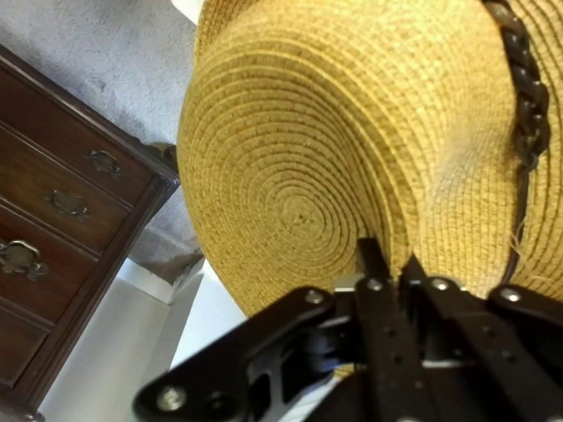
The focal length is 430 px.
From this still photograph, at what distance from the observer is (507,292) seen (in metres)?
0.117

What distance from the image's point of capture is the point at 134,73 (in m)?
1.109

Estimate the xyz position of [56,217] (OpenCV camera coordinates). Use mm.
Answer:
(-432, 13, 858)

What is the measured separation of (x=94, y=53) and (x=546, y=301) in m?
1.180

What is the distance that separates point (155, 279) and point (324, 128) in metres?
1.498

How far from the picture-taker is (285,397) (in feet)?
0.364

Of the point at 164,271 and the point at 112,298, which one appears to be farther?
the point at 164,271

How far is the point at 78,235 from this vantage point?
0.868 meters

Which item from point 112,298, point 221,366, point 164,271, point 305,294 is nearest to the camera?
point 221,366

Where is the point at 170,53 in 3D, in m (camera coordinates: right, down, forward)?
(-0.269, -0.385, 1.074)

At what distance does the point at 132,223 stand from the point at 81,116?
30.4 centimetres

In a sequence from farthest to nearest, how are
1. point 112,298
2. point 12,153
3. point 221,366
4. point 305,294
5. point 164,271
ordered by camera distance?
point 164,271, point 112,298, point 12,153, point 305,294, point 221,366

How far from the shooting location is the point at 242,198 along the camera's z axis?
20.1 cm

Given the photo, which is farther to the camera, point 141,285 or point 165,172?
point 141,285

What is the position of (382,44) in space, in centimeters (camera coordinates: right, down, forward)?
(3.6, -5.9, 15.2)

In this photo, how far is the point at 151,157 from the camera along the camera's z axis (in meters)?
1.141

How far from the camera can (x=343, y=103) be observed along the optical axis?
150mm

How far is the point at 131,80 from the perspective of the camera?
44.10 inches

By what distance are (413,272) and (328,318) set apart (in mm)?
37

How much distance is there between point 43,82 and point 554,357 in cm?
117.3

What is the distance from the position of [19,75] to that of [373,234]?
1096 millimetres

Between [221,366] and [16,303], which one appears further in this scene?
[16,303]

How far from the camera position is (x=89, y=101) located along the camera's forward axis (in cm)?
116.2
